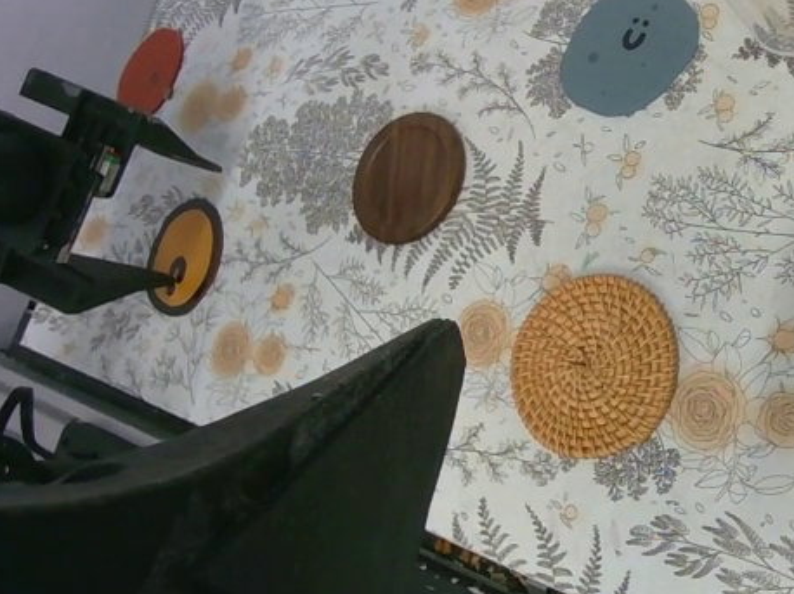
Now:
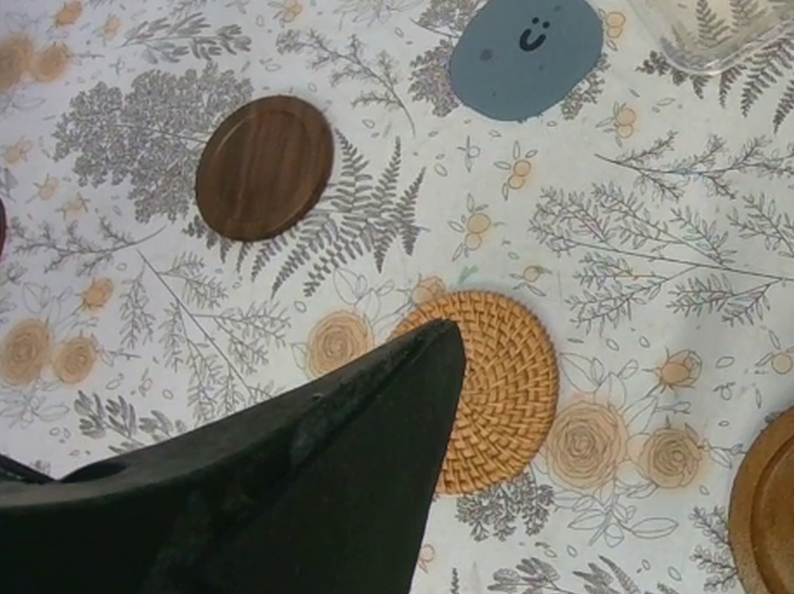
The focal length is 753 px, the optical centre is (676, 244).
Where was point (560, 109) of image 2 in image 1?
[664, 101]
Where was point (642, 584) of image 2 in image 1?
[766, 536]
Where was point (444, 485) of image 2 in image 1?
[581, 452]
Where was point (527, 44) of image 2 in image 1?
[630, 43]
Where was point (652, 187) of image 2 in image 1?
[754, 167]
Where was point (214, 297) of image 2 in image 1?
[375, 294]
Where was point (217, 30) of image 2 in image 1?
[360, 60]
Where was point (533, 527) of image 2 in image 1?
[663, 487]
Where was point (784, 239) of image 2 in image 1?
out of view
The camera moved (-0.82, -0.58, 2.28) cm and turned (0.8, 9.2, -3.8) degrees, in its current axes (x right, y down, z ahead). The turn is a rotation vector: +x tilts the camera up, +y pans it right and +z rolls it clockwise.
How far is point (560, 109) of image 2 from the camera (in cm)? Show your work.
In image 1: (664, 101)
Lens distortion: small
Corrected for the turn = (664, 101) rotated by (-0.8, -9.2, 3.8) degrees = (551, 105)
Parallax in x = 551 - 560 = -9 px, too small to triangulate
Depth ~ 40.0 cm
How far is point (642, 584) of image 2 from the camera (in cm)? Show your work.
In image 1: (766, 536)
Lens distortion: small
Corrected for the turn = (766, 536) rotated by (-0.8, -9.2, 3.8) degrees = (625, 548)
Parallax in y = 548 - 584 = -36 px
Pixels from centre = 548 - 244 = 304 px
Depth = (focal length * move down - pixels from centre * move ahead) / parallax = (753 * (-0.58) - 304 * 2.28) / (-36) = (-436.74 - 693.12) / (-36) = -1129.86 / (-36) = 31.4 cm
